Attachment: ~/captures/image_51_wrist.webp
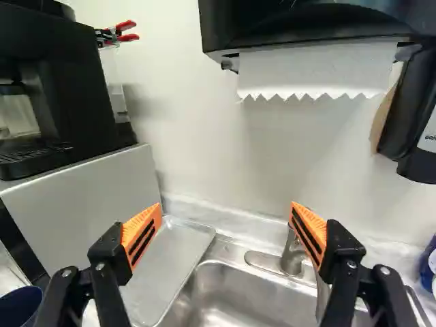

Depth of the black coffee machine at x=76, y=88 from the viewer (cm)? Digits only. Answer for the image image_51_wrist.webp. 36.1
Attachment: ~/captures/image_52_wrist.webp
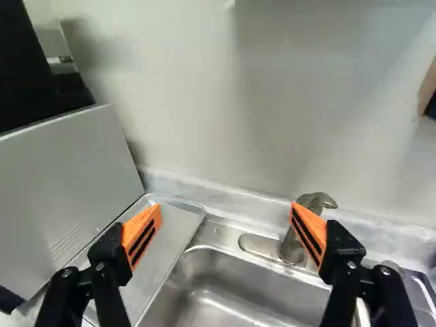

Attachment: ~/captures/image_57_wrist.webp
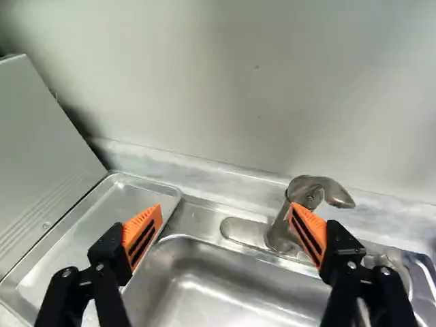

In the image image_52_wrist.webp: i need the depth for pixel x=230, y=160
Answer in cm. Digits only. 44.5
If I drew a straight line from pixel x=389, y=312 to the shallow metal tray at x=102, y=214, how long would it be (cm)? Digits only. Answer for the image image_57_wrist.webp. 51.1
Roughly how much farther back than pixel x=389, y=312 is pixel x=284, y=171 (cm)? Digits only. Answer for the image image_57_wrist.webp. 27.7
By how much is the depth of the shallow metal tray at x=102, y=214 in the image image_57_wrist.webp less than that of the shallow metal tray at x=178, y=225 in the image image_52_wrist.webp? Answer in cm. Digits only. 8.0
